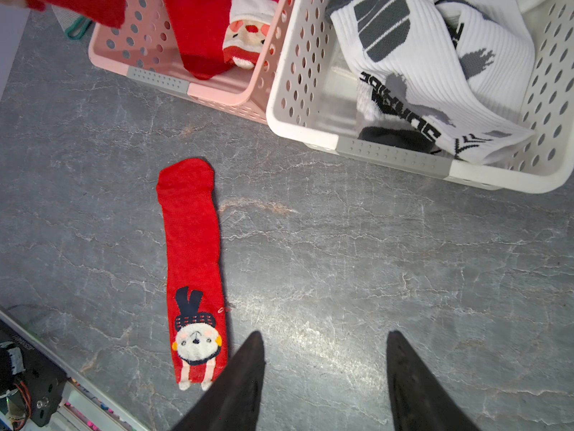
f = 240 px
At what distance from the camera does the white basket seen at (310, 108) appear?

Around 10.1in

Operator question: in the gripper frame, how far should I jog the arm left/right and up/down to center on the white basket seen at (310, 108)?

Left by 0.6in, then up by 2.5in

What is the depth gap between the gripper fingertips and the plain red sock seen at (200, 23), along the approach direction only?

Around 11.8in

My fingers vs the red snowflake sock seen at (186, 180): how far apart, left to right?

Left by 7.0in

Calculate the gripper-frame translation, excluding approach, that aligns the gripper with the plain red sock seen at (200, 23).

Left by 6.1in, then up by 5.8in

